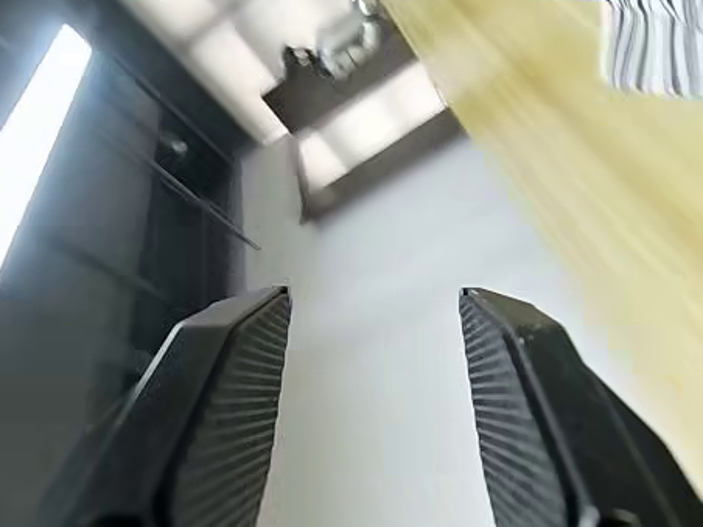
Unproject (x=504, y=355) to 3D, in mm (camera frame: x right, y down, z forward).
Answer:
(23, 14, 68)

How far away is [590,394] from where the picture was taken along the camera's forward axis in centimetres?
5.9

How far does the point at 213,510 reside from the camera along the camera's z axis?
0.220 ft

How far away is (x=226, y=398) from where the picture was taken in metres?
0.069

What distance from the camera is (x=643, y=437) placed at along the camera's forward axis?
55mm

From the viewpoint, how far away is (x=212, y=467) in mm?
66

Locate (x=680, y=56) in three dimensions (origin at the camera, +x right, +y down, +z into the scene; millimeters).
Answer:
(127, -80, 175)

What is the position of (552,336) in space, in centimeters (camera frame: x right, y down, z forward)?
(3.0, 1.1, 6.8)

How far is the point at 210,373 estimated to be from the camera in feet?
0.221

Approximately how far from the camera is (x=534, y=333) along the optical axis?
0.069 m

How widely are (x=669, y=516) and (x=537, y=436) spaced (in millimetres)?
15

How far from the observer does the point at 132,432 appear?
0.203ft

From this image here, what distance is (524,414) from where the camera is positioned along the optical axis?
60mm
